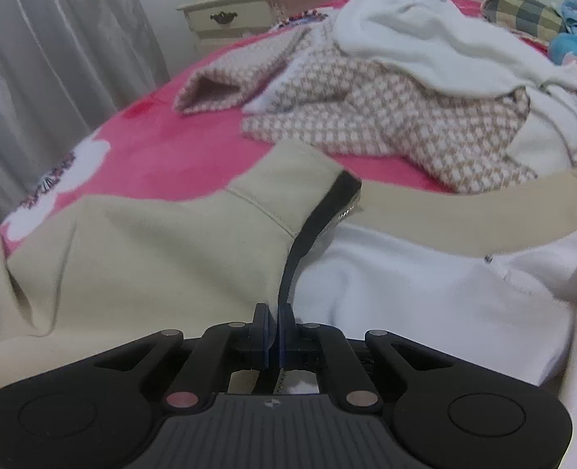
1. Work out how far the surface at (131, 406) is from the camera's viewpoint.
The camera is 4.9 centimetres from the surface at (131, 406).
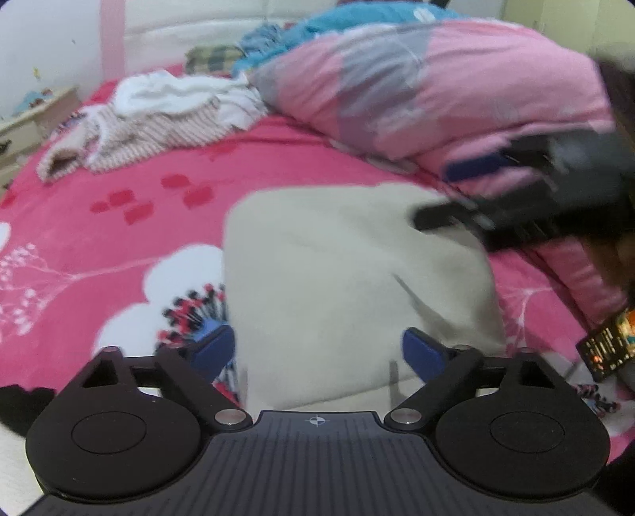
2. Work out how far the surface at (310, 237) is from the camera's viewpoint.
The camera is 24.7 centimetres from the surface at (310, 237).
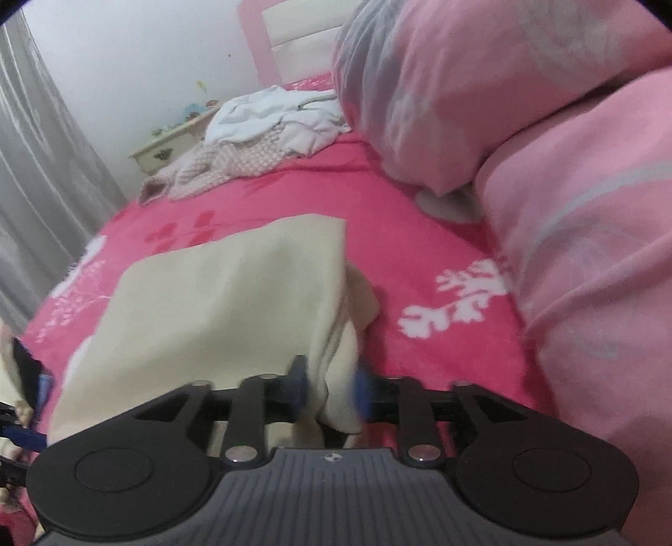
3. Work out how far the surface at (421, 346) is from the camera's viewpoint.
The camera is 19.1 centimetres from the surface at (421, 346).
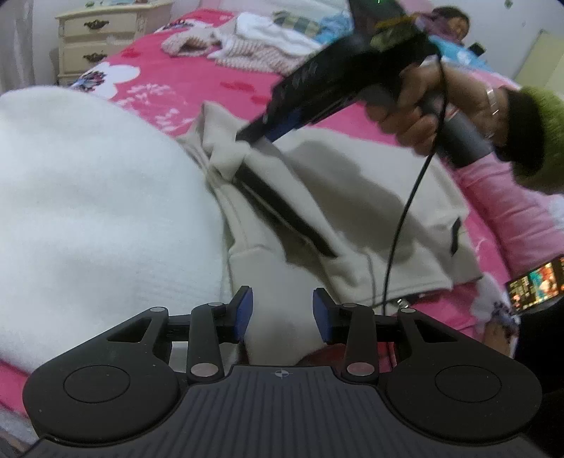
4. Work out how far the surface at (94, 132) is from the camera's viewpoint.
The camera is 14.8 centimetres from the surface at (94, 132).
